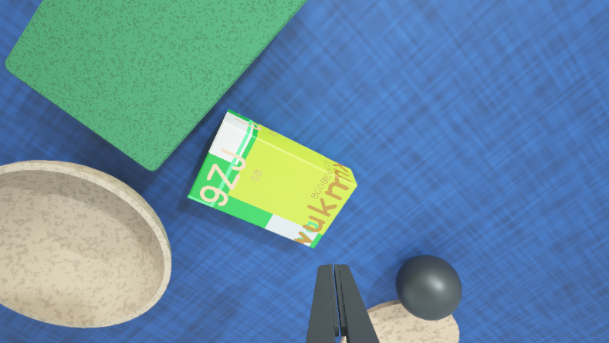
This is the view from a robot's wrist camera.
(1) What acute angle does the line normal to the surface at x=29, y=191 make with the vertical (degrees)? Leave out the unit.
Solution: 46
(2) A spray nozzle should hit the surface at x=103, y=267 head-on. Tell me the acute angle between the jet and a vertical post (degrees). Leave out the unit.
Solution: 44
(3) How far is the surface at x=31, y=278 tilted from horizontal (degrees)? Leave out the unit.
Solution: 55
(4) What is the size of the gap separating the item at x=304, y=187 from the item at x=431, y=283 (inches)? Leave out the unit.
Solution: 2.4
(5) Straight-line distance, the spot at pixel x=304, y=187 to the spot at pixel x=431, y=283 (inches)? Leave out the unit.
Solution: 3.8
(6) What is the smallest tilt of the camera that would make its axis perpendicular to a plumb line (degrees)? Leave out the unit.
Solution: 63
